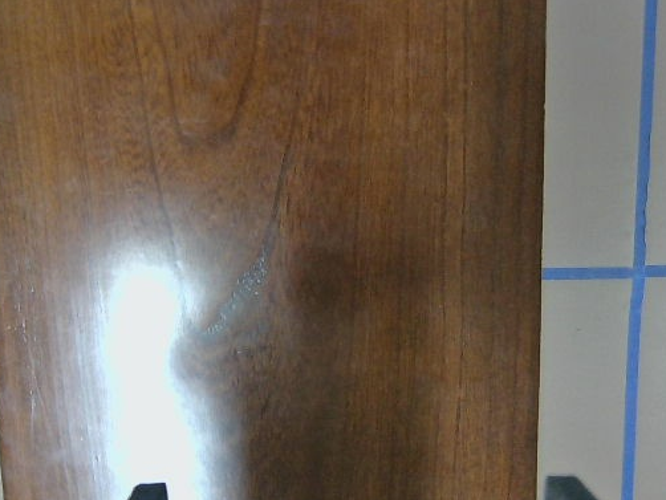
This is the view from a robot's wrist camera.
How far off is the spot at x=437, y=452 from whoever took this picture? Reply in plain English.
29.6cm.
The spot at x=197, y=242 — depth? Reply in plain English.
28.3cm from the camera.
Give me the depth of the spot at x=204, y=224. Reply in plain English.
28.2cm or so.
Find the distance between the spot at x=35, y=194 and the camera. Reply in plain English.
Roughly 27.7cm from the viewpoint.
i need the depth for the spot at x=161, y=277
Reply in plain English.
It's 28.3cm away.
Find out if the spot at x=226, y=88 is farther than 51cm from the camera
No
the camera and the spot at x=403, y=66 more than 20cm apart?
Yes
